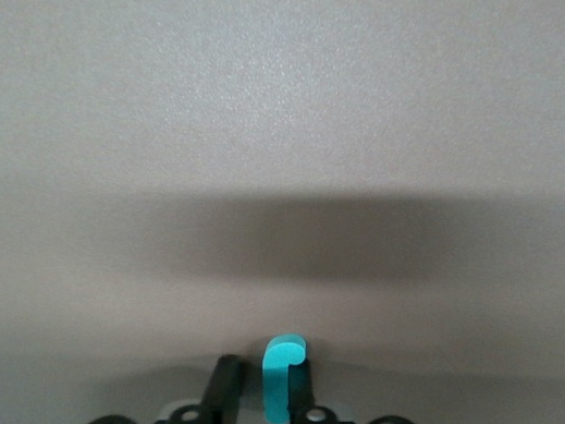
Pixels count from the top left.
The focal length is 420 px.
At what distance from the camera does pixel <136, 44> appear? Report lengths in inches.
5.6 in
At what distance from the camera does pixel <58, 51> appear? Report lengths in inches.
5.6 in
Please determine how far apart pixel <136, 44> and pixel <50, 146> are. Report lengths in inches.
1.8 in
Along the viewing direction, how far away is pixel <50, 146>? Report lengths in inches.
5.8 in
